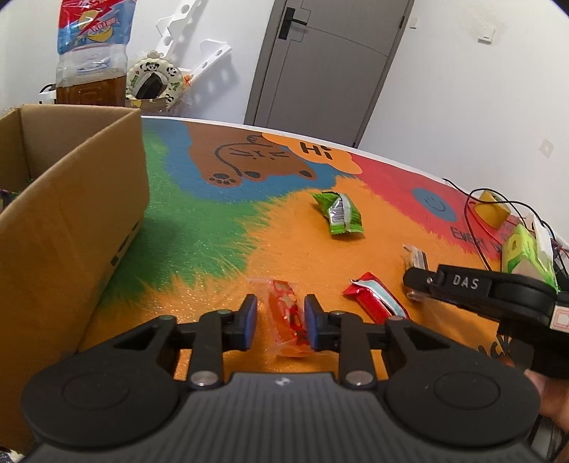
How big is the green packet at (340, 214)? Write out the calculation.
Actual size ≈ 4.6 cm
Opposite edges: (329, 191), (350, 233)
Size in the image = √((350 - 329)² + (233 - 191)²) = 47 px
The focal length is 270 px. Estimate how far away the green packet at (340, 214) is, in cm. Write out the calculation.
Depth = focal length · actual size / size in the image = 270 · 4.6 / 47 = 26.4 cm
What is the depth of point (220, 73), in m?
1.465
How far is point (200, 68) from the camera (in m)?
1.311
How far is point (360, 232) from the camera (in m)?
0.257
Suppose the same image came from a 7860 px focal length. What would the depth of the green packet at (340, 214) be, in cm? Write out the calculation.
Depth = focal length · actual size / size in the image = 7860 · 4.6 / 47 = 769.3 cm
